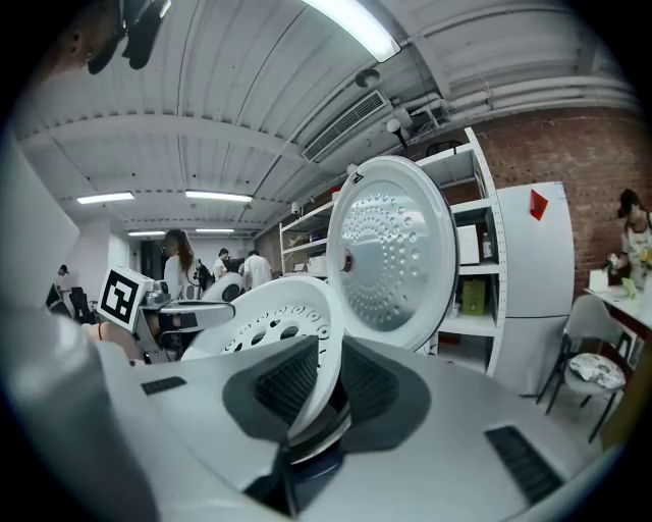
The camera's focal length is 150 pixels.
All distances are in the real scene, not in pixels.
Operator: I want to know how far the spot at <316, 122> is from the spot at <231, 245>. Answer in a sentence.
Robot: Taking depth into account, the spot at <316, 122> and the spot at <231, 245> are 4.95 meters apart.
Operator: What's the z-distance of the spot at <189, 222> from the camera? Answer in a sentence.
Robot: From where the picture was taken, the spot at <189, 222> is about 3.59 meters away.
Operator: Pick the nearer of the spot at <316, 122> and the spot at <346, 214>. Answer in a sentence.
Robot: Of the spot at <316, 122> and the spot at <346, 214>, the shallower in depth is the spot at <346, 214>.
